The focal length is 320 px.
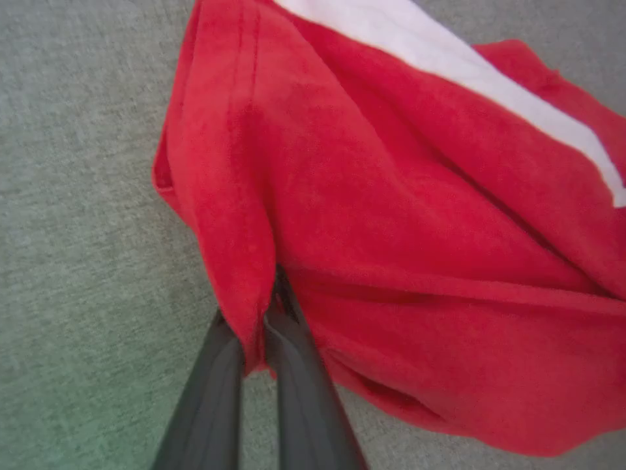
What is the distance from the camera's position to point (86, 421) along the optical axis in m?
0.075

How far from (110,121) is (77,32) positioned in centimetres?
3.3

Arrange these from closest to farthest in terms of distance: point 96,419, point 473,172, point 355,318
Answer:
point 96,419
point 355,318
point 473,172

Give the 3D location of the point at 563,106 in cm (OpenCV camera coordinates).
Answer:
(11.4, -5.9, 15.7)

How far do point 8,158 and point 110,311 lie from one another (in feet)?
0.167

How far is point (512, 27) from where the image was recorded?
160 mm

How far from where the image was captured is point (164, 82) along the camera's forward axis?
9.6 centimetres

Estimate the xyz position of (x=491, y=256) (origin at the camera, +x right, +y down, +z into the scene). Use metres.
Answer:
(0.061, 0.008, 0.120)

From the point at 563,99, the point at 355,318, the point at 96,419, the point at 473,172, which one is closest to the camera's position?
the point at 96,419

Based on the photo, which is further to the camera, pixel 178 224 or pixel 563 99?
pixel 563 99

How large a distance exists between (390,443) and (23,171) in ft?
0.476

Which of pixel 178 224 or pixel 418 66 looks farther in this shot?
pixel 418 66

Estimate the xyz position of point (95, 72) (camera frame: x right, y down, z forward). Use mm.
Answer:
(-66, -50, 89)

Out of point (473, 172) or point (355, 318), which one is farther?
point (473, 172)

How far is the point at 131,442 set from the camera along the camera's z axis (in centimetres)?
7.9

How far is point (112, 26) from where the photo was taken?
0.094 metres

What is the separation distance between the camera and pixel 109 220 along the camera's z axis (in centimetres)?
8.3

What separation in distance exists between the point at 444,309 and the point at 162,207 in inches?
3.80

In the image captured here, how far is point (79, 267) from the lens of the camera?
79 mm

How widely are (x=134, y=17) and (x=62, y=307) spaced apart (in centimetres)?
9.4

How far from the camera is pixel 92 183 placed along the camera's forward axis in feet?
0.273

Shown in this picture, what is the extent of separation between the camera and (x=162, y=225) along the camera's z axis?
88mm

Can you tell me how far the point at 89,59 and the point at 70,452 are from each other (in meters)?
0.111
